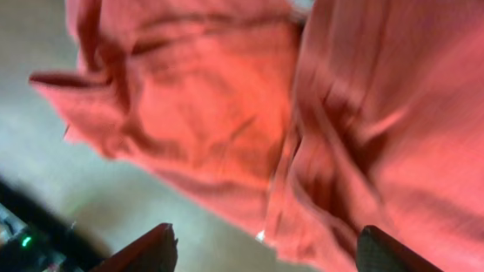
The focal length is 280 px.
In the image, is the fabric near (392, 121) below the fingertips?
No.
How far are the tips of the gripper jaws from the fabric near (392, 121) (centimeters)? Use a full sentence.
The separation between the fingertips and the fabric near (392, 121) measures 6.6 cm.
